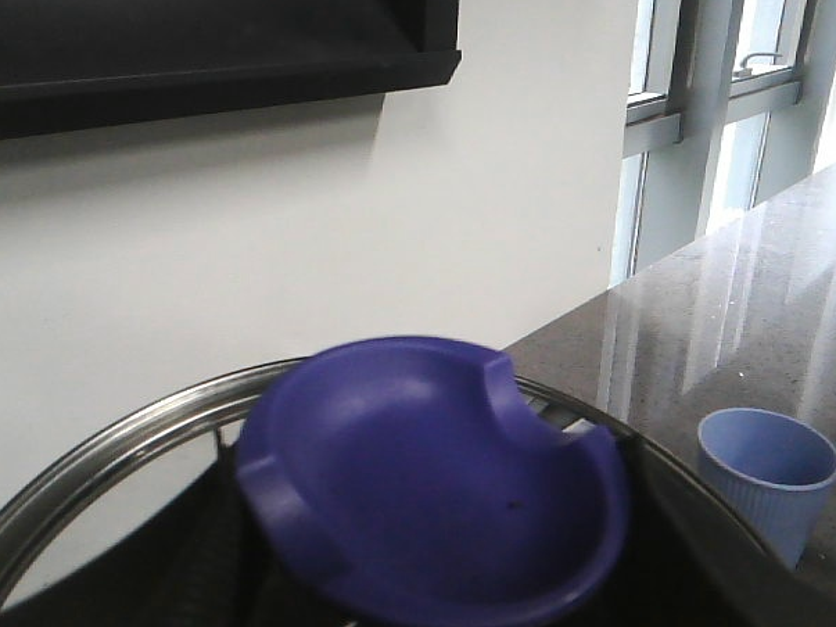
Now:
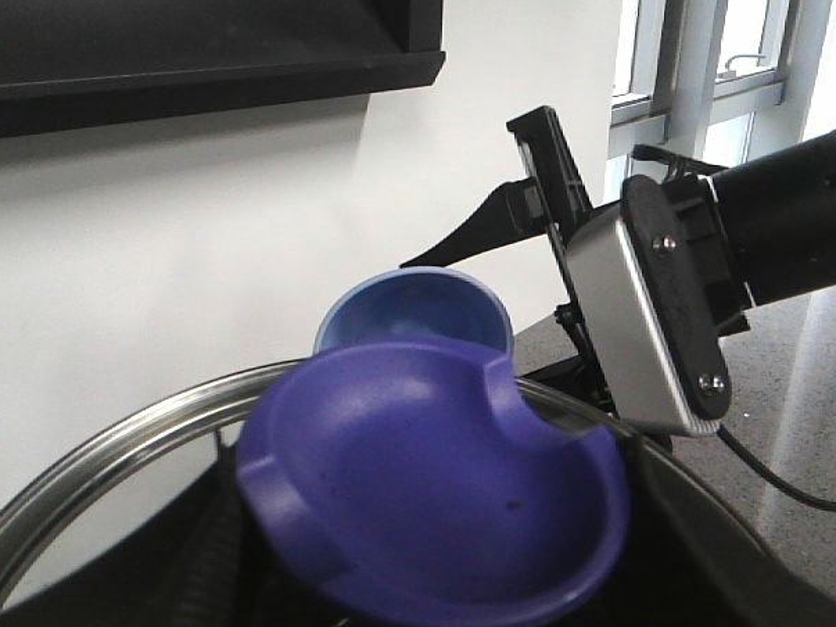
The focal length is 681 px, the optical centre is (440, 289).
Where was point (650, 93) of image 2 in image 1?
[665, 92]
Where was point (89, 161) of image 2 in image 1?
[106, 160]
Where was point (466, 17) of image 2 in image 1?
[481, 16]
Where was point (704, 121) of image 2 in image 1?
[720, 120]
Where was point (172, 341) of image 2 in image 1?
[187, 339]
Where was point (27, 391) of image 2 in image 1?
[43, 387]
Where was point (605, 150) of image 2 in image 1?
[619, 149]
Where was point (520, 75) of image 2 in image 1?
[535, 74]
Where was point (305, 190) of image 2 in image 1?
[319, 189]
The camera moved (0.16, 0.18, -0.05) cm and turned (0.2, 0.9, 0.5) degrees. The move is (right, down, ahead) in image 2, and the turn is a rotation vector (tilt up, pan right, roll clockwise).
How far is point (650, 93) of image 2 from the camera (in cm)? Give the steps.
Same point in image 1: (665, 92)
Lens distortion: small
Without the rotation = (665, 92) rotated by (-0.2, -0.9, -0.5) degrees = (651, 94)
Shift in x = 651 - 650 = 1 px, too small to triangulate
Depth ~ 156.3 cm
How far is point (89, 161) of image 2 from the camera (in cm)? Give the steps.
Same point in image 1: (106, 160)
Lens distortion: small
Without the rotation = (106, 160) rotated by (-0.2, -0.9, -0.5) degrees = (92, 164)
Shift in x = 92 - 89 = 3 px, too small to triangulate
Depth ~ 38.3 cm
